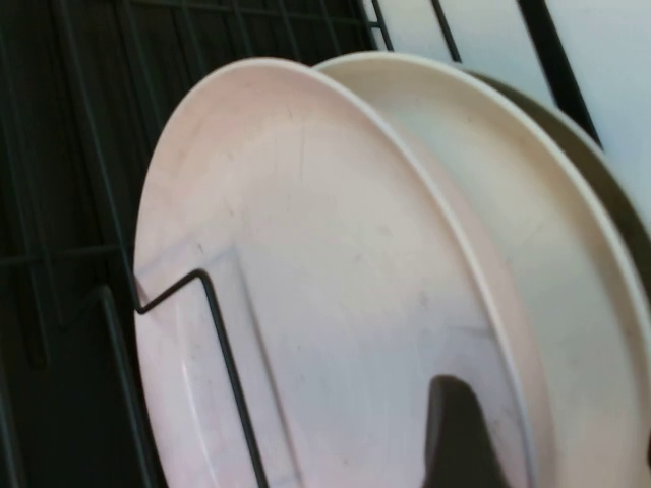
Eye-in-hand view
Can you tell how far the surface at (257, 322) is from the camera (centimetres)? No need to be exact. Roughly 21 cm
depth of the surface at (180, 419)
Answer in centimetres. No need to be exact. Roughly 23 cm
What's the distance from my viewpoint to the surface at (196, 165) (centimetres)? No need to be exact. Roughly 21 cm
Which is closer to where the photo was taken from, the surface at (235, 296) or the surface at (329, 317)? The surface at (329, 317)
